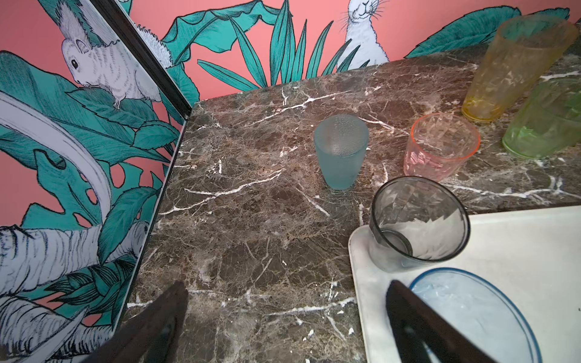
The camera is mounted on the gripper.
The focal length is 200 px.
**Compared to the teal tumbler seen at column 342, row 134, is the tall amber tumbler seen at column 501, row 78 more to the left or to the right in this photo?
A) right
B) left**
A) right

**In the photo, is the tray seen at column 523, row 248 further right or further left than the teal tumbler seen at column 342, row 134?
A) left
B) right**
B) right

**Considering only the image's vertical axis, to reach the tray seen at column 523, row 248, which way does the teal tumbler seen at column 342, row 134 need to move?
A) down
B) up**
A) down

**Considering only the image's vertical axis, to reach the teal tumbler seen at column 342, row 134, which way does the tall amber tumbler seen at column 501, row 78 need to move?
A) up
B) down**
B) down

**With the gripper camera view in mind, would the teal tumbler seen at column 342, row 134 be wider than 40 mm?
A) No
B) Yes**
B) Yes

